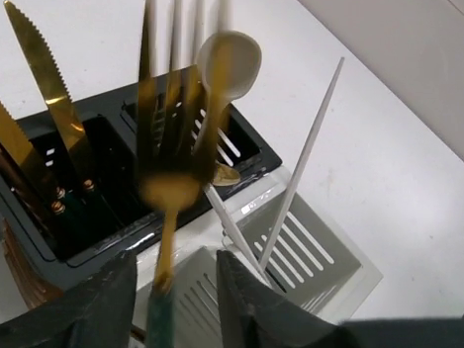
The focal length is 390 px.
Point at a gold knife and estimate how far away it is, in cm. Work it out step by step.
Position in the image: (38, 52)
Edge pixels: (17, 8), (91, 175)
Span in pixels = √((91 − 17)² + (175 − 8)²) = 183 px
True span ≈ 10.2 cm
Depth = focal length × true span / span in pixels = 390 × 10.2 / 183 = 21.7 cm
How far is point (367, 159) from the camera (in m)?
0.550
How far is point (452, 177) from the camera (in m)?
0.609
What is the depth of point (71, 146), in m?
0.237
